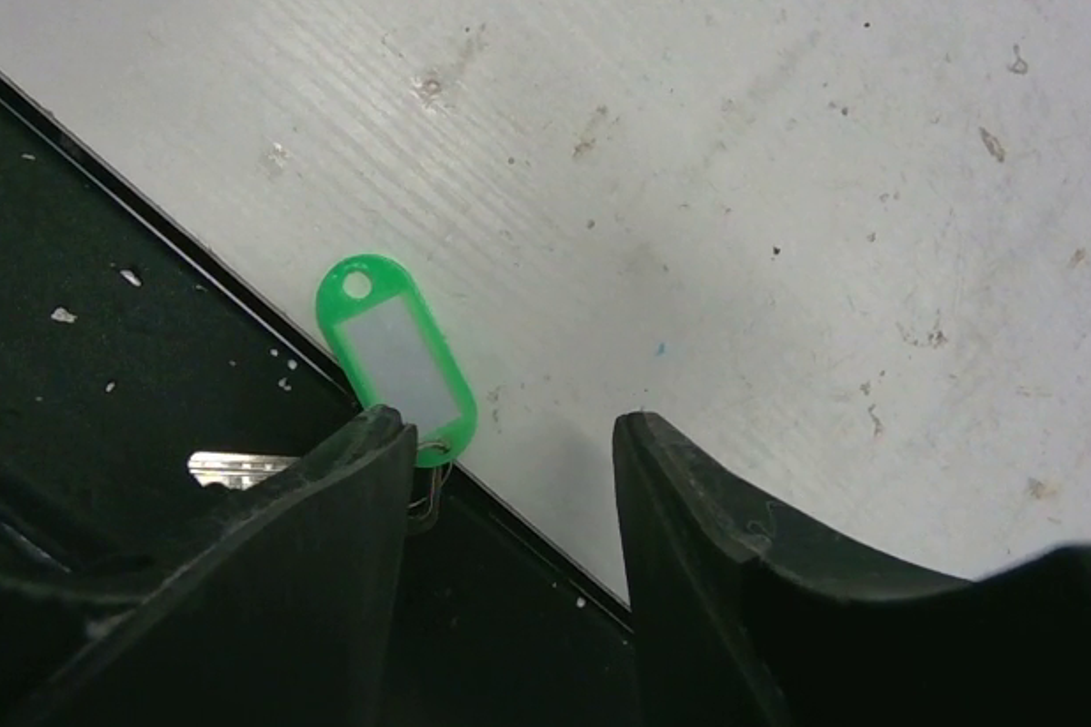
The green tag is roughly 22 millimeters across.
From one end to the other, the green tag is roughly 49 millimeters.
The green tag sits 167 millimeters from the camera.
